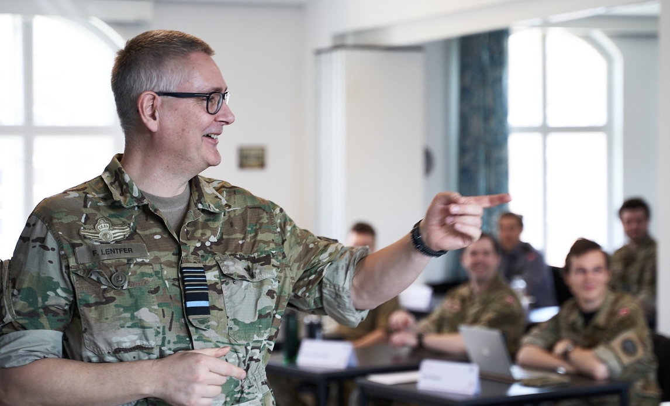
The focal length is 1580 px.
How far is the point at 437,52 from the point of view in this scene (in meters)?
16.8

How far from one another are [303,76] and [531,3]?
4.68m

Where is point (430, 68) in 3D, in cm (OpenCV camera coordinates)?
(101, -142, 1666)

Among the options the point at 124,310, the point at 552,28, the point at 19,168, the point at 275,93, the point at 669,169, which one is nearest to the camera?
the point at 124,310

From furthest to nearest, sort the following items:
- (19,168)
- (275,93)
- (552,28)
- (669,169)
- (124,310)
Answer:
(552,28) → (275,93) → (669,169) → (19,168) → (124,310)

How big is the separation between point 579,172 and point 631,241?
384 centimetres

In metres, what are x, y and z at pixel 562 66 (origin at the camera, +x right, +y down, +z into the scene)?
(2.45, -1.47, 17.03)

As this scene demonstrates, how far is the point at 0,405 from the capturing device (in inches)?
123

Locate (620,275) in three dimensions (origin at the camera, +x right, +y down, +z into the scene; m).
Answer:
(2.41, 0.61, 13.33)

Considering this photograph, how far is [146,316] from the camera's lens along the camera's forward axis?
10.2ft

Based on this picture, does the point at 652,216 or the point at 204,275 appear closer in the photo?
the point at 204,275

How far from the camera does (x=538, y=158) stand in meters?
17.1

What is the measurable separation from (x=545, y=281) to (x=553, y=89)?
347cm

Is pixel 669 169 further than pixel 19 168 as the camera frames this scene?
Yes

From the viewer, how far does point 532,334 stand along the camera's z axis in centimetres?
841

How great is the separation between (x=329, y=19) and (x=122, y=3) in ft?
25.7

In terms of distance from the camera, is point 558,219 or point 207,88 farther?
point 558,219

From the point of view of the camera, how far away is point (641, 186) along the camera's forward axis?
1720 centimetres

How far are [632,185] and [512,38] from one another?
2.10 m

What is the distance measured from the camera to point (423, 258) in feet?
11.1

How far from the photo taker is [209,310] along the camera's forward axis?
10.5ft

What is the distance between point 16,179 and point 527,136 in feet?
40.0

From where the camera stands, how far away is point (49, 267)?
3.05 meters
